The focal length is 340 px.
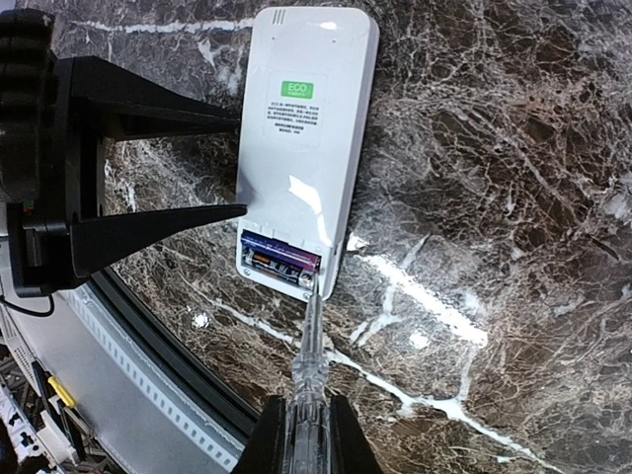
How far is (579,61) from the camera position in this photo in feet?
0.302

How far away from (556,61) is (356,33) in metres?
0.083

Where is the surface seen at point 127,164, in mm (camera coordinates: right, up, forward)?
(-131, 54, 222)

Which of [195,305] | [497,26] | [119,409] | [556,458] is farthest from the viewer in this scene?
[119,409]

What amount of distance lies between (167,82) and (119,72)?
0.081 metres

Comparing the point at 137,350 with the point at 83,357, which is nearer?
the point at 137,350

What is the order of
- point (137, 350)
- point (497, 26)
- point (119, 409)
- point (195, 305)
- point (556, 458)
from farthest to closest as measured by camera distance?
point (119, 409) → point (137, 350) → point (195, 305) → point (556, 458) → point (497, 26)

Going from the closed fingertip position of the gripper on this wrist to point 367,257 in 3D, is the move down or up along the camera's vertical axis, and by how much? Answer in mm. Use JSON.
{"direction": "up", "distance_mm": 43}

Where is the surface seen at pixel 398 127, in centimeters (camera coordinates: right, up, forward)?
(3.9, 4.7, 13.6)

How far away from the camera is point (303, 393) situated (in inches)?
3.65

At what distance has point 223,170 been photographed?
0.183 m

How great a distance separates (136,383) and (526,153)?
1.268 ft

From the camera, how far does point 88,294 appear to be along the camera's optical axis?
0.994ft

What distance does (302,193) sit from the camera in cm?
14.6

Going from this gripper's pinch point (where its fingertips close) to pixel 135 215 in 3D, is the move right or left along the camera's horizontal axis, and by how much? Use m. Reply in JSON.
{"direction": "left", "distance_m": 0.065}

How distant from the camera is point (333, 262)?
15.5 centimetres

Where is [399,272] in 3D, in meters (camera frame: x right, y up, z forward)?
(0.043, -0.016, 0.154)

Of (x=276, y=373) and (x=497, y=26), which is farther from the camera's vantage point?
(x=276, y=373)

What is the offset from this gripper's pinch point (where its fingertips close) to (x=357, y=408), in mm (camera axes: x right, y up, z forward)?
(31, -52, 94)

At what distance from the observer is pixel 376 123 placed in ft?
0.457

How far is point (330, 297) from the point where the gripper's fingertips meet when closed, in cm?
8.5

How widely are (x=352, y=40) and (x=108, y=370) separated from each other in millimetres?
418

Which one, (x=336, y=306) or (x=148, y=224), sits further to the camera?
(x=336, y=306)

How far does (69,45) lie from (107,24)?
73mm

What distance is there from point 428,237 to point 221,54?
0.143 m

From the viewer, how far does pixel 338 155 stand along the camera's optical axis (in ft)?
0.440

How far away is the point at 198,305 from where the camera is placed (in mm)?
225
